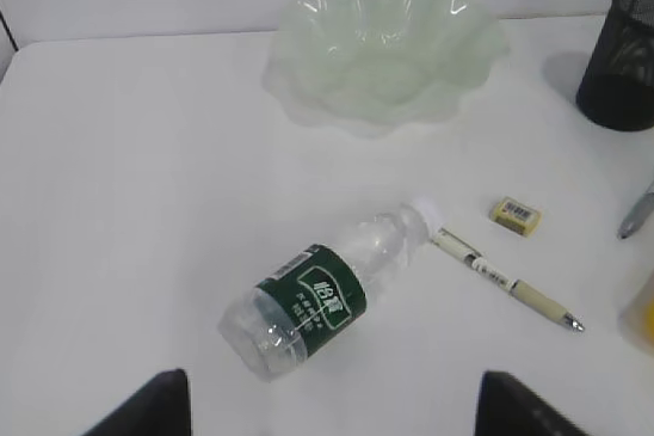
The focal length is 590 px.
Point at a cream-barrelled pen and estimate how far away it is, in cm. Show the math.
Position in the image: (451, 244)
Edges: (435, 234), (583, 331)
Size in pixels = √((583 − 435)² + (331 − 234)²) = 177 px
Actual size ≈ 12.5 cm
Distance from the camera = focal length × actual size ÷ size in pixels = 590 × 12.5 ÷ 177 = 41.7 cm
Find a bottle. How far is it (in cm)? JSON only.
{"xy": [310, 300], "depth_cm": 36.8}
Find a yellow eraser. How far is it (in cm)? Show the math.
Position in the image: (510, 214)
Edges: (495, 206), (536, 226)
Size in pixels = √((536 − 495)² + (226 − 206)²) = 46 px
Actual size ≈ 3.5 cm
Distance from the camera = focal length × actual size ÷ size in pixels = 590 × 3.5 ÷ 46 = 44.9 cm
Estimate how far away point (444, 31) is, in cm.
58.9
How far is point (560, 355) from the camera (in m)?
0.402
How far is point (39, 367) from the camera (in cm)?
40.3
